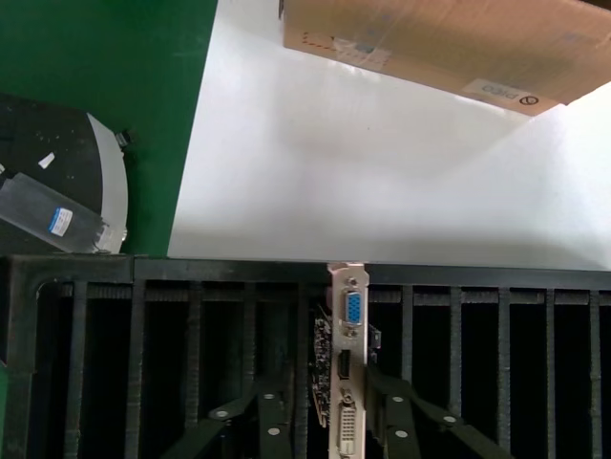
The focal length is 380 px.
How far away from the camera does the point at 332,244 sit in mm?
391

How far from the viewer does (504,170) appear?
1.363ft

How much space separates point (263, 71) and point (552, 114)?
33.1 centimetres

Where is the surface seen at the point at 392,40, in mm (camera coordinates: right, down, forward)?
(79, -178, 345)

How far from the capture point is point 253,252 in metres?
0.382

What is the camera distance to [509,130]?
418 mm

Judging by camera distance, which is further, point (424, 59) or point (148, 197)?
point (148, 197)

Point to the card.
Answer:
[348,362]

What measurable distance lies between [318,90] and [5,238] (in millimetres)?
722

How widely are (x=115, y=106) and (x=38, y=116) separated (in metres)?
0.228

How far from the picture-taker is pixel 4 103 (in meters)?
0.755

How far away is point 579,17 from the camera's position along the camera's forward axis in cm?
26.9

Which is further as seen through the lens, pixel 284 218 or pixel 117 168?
pixel 117 168

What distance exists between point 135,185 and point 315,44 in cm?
73.2

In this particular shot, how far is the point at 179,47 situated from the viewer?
3.246ft

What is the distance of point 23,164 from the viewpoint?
746 millimetres

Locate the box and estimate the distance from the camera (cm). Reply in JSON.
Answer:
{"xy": [430, 38], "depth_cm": 33.0}

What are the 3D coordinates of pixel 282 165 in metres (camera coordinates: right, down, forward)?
(-0.026, -0.069, 0.390)

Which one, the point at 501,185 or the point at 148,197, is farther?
the point at 148,197
